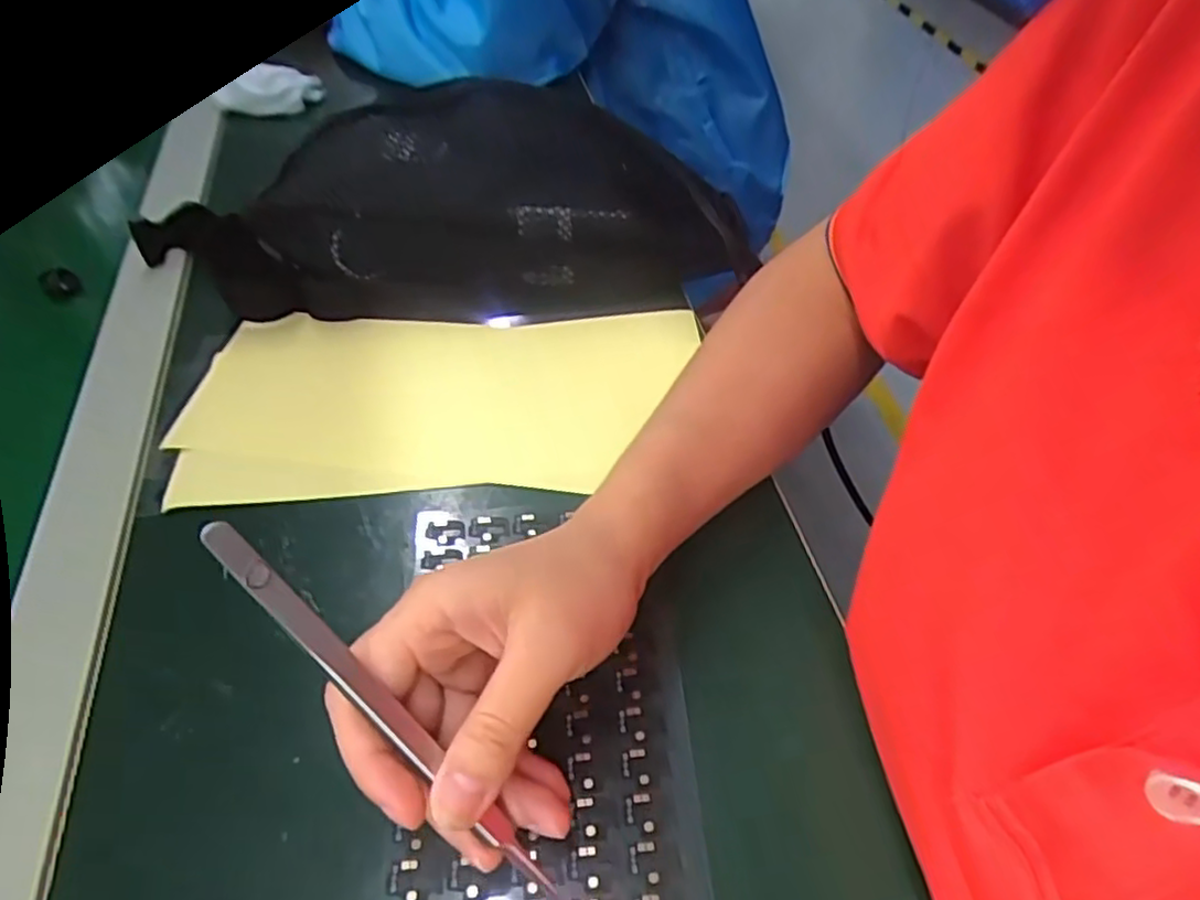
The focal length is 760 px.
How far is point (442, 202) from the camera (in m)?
0.41
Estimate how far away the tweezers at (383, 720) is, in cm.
23.4
